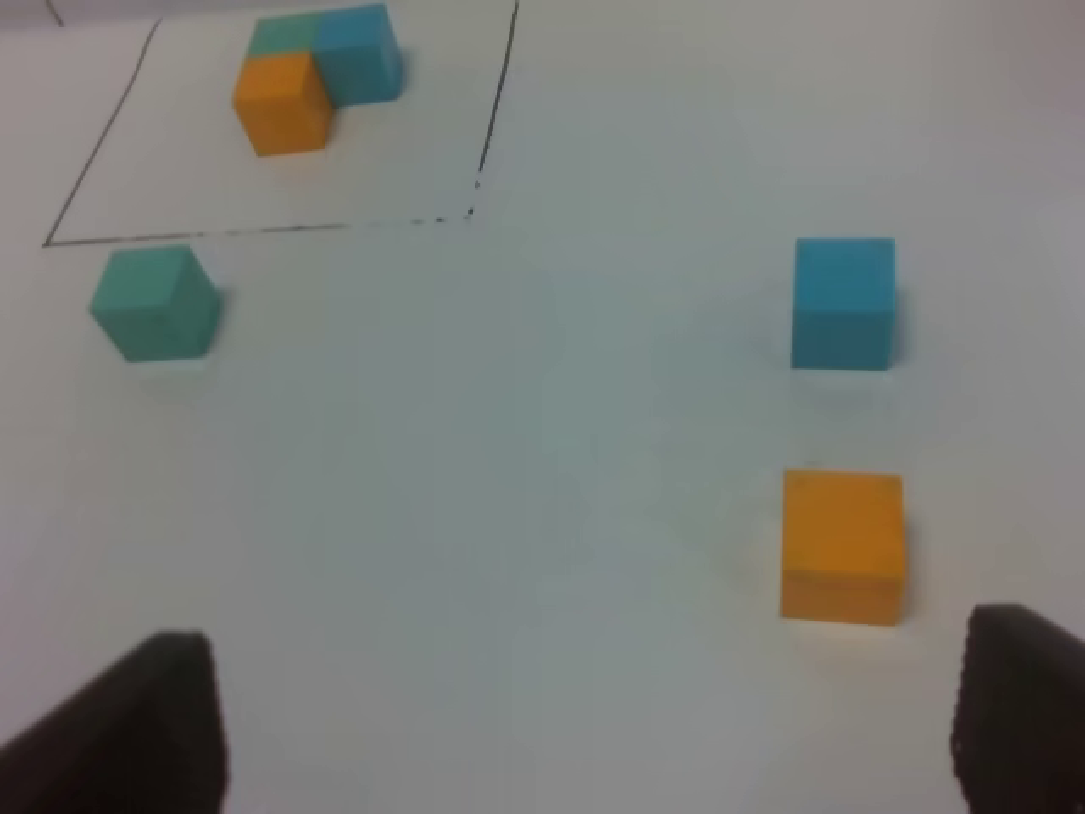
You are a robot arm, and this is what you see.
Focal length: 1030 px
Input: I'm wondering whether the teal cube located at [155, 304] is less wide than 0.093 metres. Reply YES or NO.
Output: YES
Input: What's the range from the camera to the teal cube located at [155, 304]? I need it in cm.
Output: About 47.4 centimetres
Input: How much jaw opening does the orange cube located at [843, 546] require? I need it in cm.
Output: About 4.1 centimetres
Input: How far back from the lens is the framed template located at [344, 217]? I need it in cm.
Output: About 55.2 centimetres
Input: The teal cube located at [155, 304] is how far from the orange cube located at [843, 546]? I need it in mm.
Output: About 318 millimetres
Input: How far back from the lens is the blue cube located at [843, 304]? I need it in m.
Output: About 0.415 metres
